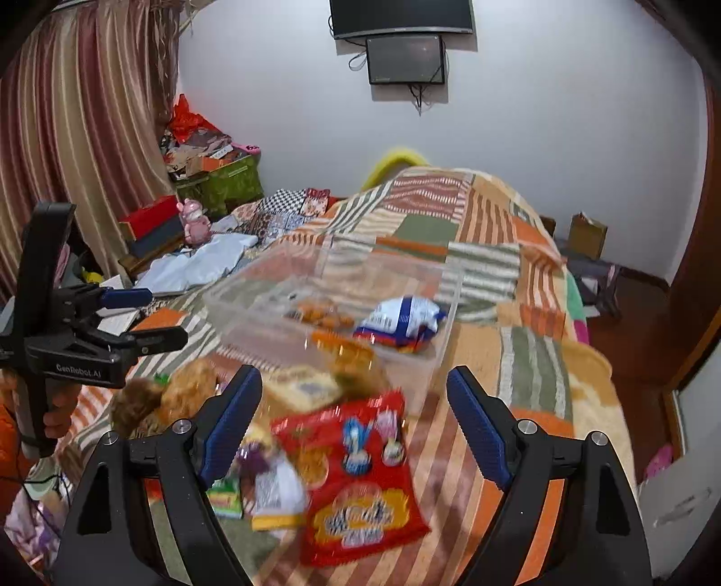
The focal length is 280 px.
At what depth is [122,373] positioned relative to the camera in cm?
11.1

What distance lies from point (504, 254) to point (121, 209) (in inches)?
76.95

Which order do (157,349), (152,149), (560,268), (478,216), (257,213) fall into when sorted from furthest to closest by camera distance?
(152,149) > (257,213) > (478,216) > (560,268) > (157,349)

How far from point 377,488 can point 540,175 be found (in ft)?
5.42

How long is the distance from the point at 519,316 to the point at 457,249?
0.14 metres

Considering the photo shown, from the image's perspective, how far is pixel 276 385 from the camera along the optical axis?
20.2 cm

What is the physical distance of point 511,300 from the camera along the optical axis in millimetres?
353

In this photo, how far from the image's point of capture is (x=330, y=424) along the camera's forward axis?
0.547 ft

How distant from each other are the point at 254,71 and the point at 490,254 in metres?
1.86

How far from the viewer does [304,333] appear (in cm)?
23.1

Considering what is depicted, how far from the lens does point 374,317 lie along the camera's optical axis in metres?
0.28

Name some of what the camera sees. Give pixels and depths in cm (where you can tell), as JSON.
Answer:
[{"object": "patchwork bedspread", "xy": [532, 359], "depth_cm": 25.7}, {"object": "large red packet", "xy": [361, 478], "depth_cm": 14.9}, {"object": "clear plastic box", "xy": [253, 325]}, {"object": "pink toy", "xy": [194, 221], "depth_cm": 99.9}]

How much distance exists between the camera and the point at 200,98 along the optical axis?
1460 mm

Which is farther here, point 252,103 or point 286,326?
point 252,103

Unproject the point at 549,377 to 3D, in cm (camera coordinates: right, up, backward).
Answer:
(21.1, -8.4, -23.5)

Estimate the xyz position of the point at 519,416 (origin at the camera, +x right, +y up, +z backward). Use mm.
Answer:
(157, -111, -211)

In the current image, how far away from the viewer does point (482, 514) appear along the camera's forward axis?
144mm

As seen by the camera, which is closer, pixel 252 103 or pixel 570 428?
pixel 570 428
